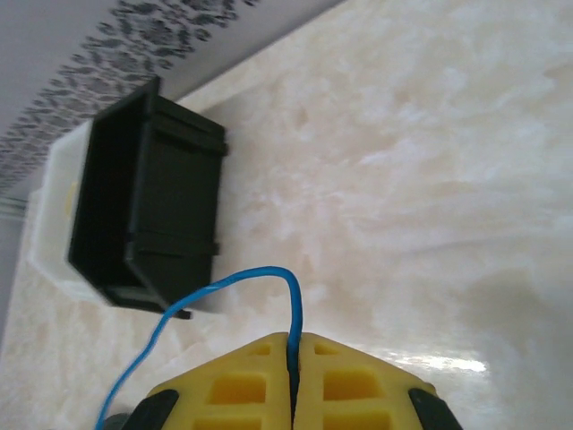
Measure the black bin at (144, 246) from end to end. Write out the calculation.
True size ≈ 17.9 cm
Endpoints: (133, 307), (168, 100)
Size in the image = √((168 − 133)² + (307 − 100)²) = 210 px
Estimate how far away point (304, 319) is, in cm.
23.1
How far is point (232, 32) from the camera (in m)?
0.30
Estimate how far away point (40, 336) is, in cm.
54.6
